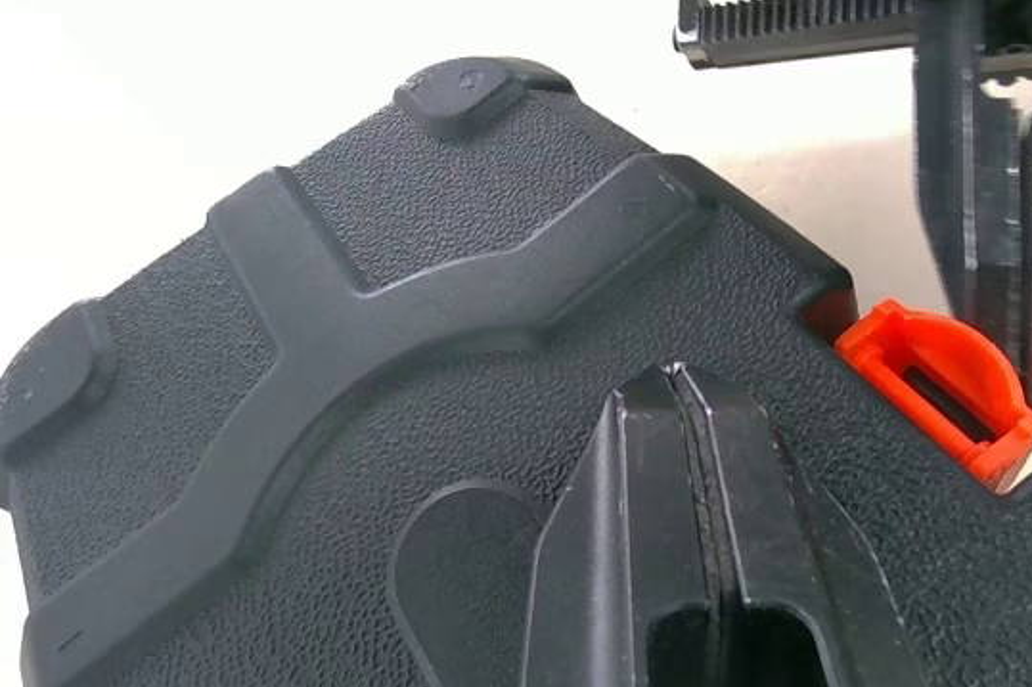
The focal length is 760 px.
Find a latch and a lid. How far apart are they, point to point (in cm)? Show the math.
Latch: at (937, 381), depth ≈ 11.3 cm
Lid: at (385, 330), depth ≈ 13.3 cm
Difference in the image plane ≈ 8.9 cm
Depth difference = 13.3 − 11.3 = 2.0 cm
Total distance = √(difference in the image plane² + depth difference²) = √(8.9² + 2.0²) = 9.1 cm
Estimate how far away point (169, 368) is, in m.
0.15
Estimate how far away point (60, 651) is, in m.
0.12
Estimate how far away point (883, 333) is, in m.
0.11
